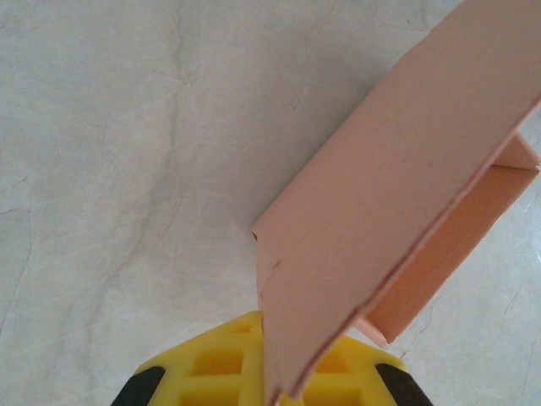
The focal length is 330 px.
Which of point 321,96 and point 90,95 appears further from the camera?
point 321,96

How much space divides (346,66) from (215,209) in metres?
0.13

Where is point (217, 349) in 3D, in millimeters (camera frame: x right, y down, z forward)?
(-10, 31, 70)

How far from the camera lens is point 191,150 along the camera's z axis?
0.670 feet

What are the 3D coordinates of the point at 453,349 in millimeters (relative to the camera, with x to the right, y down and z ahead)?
(148, 115, 259)

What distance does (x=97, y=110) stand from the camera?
0.19 m

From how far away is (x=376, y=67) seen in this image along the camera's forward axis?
0.23m

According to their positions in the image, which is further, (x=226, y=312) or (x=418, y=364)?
(x=418, y=364)

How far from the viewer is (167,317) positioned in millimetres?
207

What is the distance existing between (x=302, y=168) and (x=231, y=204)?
53 mm

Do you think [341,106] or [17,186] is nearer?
[17,186]

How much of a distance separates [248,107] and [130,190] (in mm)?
89

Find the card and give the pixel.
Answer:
(380,194)

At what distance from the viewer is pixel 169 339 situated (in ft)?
0.68

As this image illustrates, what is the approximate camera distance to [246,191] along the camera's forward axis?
0.21 meters

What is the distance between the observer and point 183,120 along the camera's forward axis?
202 mm

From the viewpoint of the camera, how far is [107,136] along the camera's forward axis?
0.19m

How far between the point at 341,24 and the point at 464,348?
0.860 ft
